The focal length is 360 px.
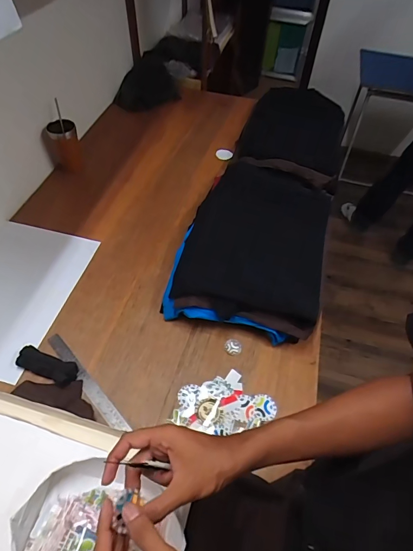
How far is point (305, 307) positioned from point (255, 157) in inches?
23.43

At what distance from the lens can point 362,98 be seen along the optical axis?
72.19 inches

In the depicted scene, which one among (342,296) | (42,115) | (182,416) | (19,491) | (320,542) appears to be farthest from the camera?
(342,296)

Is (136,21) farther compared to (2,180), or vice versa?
(136,21)

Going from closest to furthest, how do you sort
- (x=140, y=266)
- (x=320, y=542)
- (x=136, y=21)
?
1. (x=320, y=542)
2. (x=140, y=266)
3. (x=136, y=21)

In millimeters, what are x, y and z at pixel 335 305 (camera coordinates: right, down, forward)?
(670, 156, 1840)

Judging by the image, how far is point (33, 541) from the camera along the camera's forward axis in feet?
1.459

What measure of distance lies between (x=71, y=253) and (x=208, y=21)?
1137mm

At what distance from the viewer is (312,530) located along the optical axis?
16.84 inches

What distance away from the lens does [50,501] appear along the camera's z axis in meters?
0.473

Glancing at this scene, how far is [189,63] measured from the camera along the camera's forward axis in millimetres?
1468

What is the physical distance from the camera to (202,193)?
1.086 m

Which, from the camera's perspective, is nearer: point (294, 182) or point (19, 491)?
point (19, 491)

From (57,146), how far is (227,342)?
2.590 ft

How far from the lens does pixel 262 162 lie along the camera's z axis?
1.162 m

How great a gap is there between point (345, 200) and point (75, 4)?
1.766m

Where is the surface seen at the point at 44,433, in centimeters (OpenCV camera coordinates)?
(-24.0, 23.3, 52.6)

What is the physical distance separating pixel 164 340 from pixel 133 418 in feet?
0.592

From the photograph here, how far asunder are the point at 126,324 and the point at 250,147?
0.698m

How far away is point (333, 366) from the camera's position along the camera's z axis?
164.0 centimetres

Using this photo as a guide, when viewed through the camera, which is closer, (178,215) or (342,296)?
(178,215)

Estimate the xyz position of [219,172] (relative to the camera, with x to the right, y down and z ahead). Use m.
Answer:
(0.044, -0.343, 1.187)

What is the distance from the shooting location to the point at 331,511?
0.408 m
